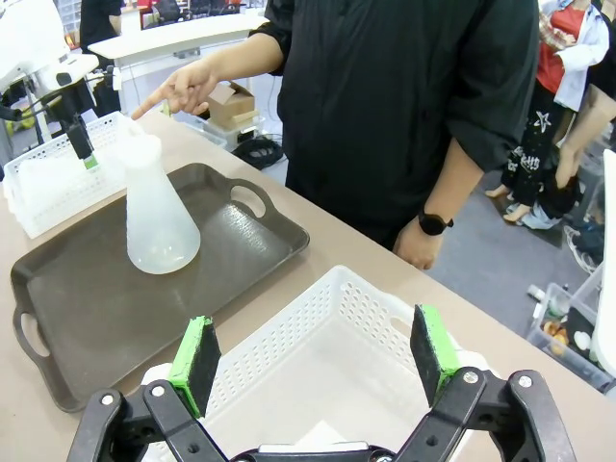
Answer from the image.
Prompt: Between the surface at 494,273 and the surface at 91,309, what's the distance in centimetres? Roughly is fine. Leave out the unit.
Response: 186

Prompt: Between the surface at 401,342 and the surface at 385,51, what's the distance in centimetres? Roughly is fine. Leave out the unit.
Response: 39

Prompt: Between the surface at 431,114 and the surface at 78,260, what's the distance in centimetres? Roughly is fine. Leave out the unit.
Response: 59

Prompt: Can you tell how far the surface at 586,387 is from the camera in centimetres? Roughly is fine. Leave out the unit.
Response: 34

Prompt: What's the depth of the surface at 494,273 in this frame in centimetres? Roughly is fine. Leave out the unit.
Response: 172

Prompt: depth check: the surface at 385,51 vs the surface at 401,342, which is farther
Response: surface at 385,51

Prompt: camera to the surface at 431,114 longer than camera to the surface at 91,309? Answer yes or no.
Response: yes

